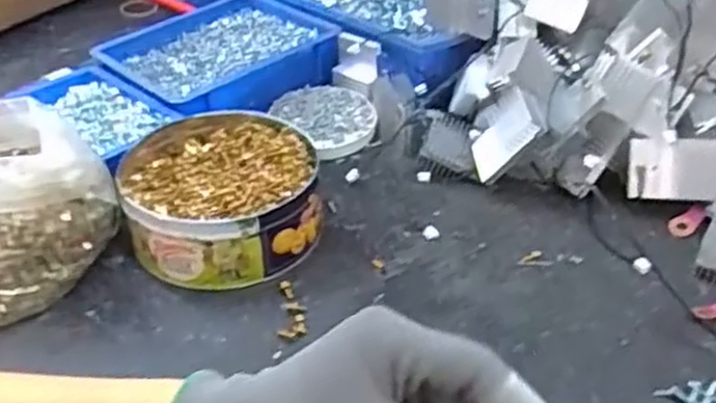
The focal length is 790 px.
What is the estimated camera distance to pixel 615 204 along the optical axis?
634 mm

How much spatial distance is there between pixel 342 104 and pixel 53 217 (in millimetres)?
300

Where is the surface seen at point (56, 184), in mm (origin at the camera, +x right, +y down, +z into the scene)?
(-202, -12, 527)

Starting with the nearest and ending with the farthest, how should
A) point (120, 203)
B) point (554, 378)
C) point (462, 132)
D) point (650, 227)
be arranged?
1. point (554, 378)
2. point (120, 203)
3. point (650, 227)
4. point (462, 132)

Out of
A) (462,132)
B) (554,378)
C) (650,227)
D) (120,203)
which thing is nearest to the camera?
(554,378)

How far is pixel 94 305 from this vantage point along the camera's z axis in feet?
1.838

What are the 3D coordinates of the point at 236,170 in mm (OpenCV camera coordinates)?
(-94, -24, 608)

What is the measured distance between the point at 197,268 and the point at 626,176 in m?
0.337

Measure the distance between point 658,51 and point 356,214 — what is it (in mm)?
286

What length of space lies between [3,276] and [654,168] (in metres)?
0.480

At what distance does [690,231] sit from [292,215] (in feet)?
1.010

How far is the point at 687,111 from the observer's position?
0.631 meters

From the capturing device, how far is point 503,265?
59.1cm

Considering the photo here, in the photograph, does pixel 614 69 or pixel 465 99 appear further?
pixel 465 99

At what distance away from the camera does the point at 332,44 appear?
76.2cm

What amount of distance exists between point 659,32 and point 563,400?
0.340 meters

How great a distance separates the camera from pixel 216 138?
2.100ft

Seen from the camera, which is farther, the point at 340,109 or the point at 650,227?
the point at 340,109

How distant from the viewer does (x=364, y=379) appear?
0.304 metres

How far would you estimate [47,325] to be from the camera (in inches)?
21.42

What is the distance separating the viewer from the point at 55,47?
2.914 ft

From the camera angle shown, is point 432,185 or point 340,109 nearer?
point 432,185

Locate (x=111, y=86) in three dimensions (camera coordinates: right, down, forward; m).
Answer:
(-0.222, -0.103, 0.709)
